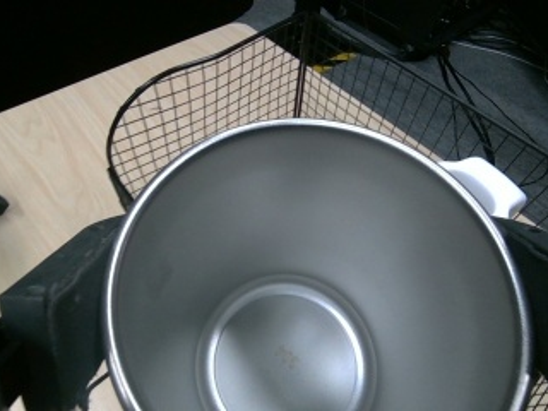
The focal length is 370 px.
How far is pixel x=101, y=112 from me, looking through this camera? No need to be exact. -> Depth: 0.46 m.
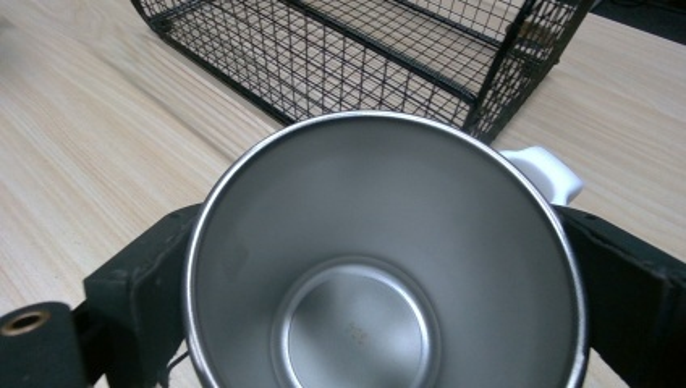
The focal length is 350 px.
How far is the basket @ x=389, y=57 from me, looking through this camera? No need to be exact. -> Depth: 0.16 m.
